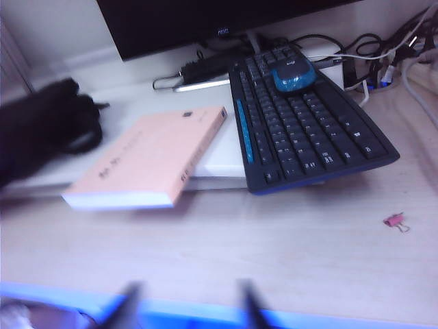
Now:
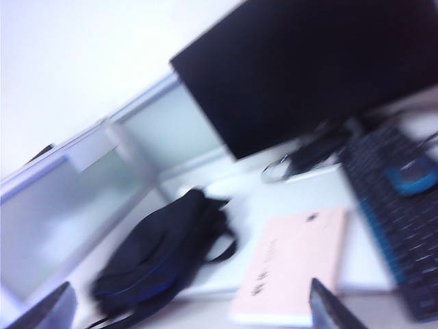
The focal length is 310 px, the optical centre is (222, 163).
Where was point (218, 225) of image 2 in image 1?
[84, 117]
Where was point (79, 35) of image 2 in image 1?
out of view
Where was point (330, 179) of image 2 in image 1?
[220, 90]
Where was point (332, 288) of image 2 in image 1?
[189, 171]
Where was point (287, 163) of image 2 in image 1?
[181, 76]
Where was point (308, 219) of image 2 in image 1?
[184, 115]
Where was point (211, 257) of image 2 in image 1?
[65, 149]
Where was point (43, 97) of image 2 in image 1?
out of view
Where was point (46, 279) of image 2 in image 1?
out of view
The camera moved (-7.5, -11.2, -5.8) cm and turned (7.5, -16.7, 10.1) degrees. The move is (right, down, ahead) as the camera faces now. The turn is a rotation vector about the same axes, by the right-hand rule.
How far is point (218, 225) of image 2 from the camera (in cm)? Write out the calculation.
In image 1: (84, 117)
Lens distortion: small
Without the rotation = (84, 117) rotated by (-7.5, 16.7, -10.1) degrees = (181, 175)
Disparity in y = 175 - 225 = -50 px
Pixels from centre = 175 - 163 = 12 px
Depth = (focal length * move down - pixels from centre * move ahead) / disparity = (310 * (-11.2) - 12 * (-5.8)) / (-50) = (-3472 - (-69.6)) / (-50) = -3402.4 / (-50) = 68.0 cm
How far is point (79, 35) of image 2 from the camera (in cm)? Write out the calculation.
In image 1: out of view, so can't triangulate
Depth: about 101.4 cm
